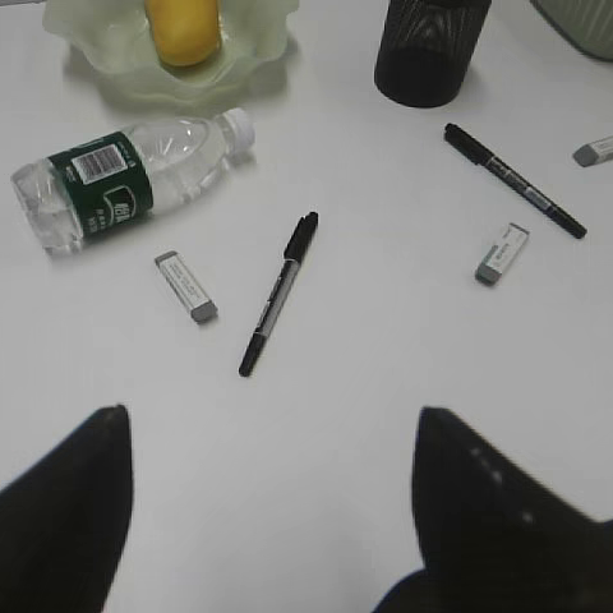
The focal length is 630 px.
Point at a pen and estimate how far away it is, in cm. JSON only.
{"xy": [456, 137], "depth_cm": 51.1}
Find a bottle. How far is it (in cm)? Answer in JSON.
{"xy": [96, 185], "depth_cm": 41.2}
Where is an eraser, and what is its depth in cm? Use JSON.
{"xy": [178, 275], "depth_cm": 42.1}
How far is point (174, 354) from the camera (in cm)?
39.8
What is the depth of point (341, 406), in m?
0.380
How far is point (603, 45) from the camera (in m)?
0.582
